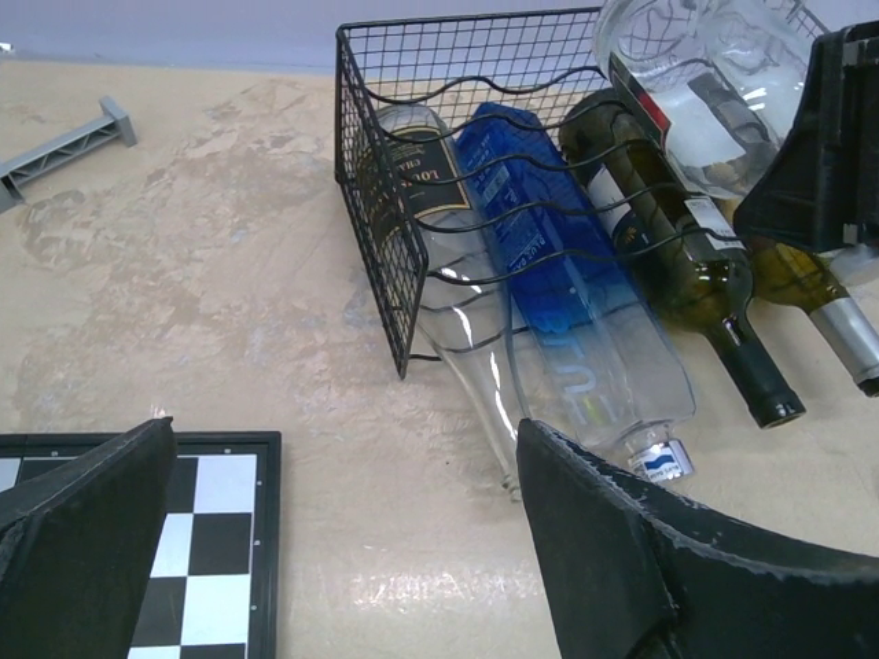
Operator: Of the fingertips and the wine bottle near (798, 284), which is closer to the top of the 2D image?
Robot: The wine bottle near (798, 284) is closer to the top edge than the fingertips.
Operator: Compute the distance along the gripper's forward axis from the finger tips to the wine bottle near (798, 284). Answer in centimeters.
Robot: The fingertips would come level with the wine bottle near (798, 284) after a forward move of 23.4 centimeters.
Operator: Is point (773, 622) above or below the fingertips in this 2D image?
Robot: Point (773, 622) appears below the fingertips in the 2D image.
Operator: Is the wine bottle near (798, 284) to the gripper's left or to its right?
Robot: Measured against the claw, the wine bottle near (798, 284) lies right.
